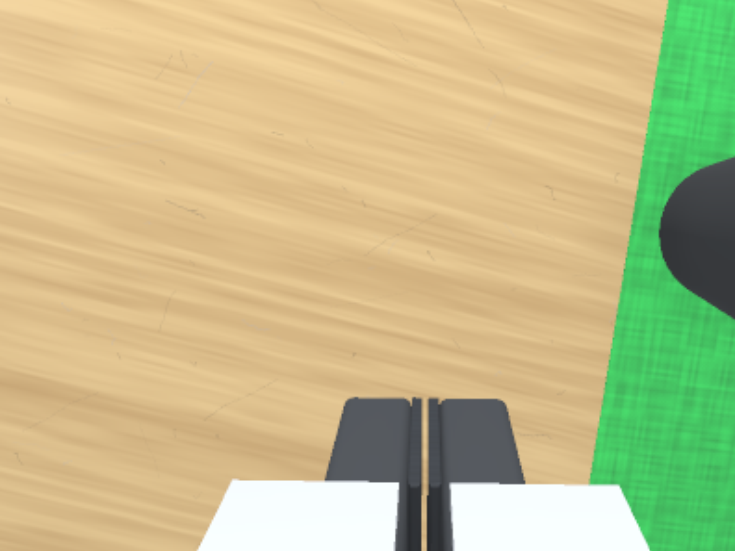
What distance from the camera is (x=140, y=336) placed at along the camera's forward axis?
31.7cm

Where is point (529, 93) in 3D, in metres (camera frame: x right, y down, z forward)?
(0.064, -0.071, 0.310)

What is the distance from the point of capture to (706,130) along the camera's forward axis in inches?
12.35

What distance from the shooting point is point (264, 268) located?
315 millimetres

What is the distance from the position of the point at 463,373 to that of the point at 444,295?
33mm

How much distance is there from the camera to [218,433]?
1.056ft

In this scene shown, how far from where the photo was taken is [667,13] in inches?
12.13

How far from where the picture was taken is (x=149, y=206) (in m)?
0.311

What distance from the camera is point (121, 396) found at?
319 millimetres

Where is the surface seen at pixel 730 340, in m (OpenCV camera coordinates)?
(0.150, 0.027, 0.323)

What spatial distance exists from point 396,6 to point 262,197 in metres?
0.090

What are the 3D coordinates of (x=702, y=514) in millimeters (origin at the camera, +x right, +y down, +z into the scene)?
(141, 101, 331)

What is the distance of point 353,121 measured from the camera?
1.016 feet

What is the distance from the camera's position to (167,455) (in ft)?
1.057
